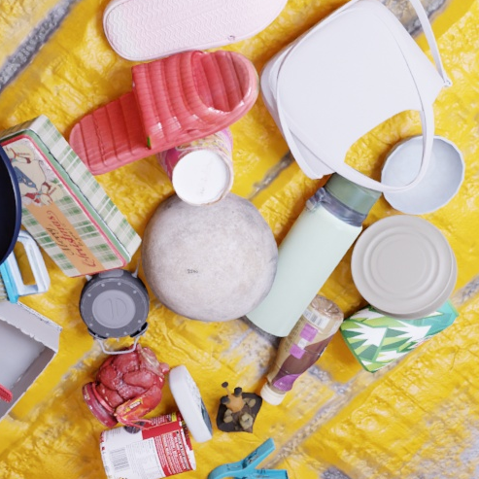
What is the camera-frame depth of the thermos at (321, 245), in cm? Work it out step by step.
Opposite edges: (354, 184), (262, 330)
True span across the line of sight ≈ 22.1 cm
Apparent span = √((354 − 262)² + (330 − 184)²) = 173 px
Focal length ≈ 890 px
Distance from the camera = focal length × true span ÷ apparent span = 890 × 22.1 ÷ 173 = 113.7 cm
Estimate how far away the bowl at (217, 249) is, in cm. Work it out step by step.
Opposite edges: (140, 258), (277, 257)
True span across the line of sight ≈ 16.9 cm
Apparent span = √((277 − 140)² + (258 − 257)²) = 137 px
Distance from the camera = focal length × true span ÷ apparent span = 890 × 16.9 ÷ 137 = 109.8 cm
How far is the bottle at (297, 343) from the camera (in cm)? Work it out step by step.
Opposite edges: (336, 304), (262, 397)
True span across the line of sight ≈ 16.3 cm
Apparent span = √((336 − 262)² + (397 − 304)²) = 119 px
Distance from the camera = focal length × true span ÷ apparent span = 890 × 16.3 ÷ 119 = 121.9 cm
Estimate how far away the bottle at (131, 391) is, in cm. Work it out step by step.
Opposite edges: (156, 356), (97, 419)
True span across the line of sight ≈ 11.6 cm
Apparent span = √((156 − 97)² + (419 − 356)²) = 86 px
Distance from the camera = focal length × true span ÷ apparent span = 890 × 11.6 ÷ 86 = 120.0 cm
